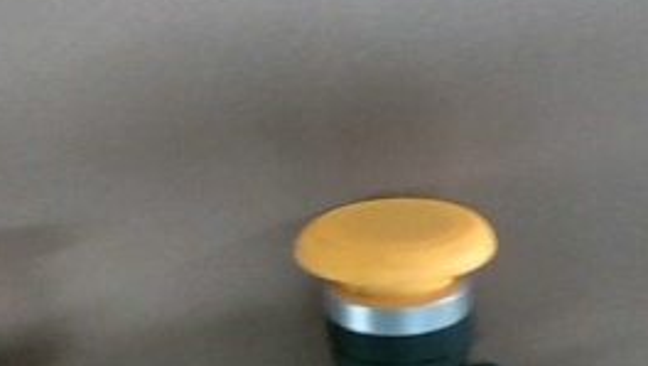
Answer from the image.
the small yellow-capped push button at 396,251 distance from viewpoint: 18.0 centimeters
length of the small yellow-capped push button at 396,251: 3.8 centimeters
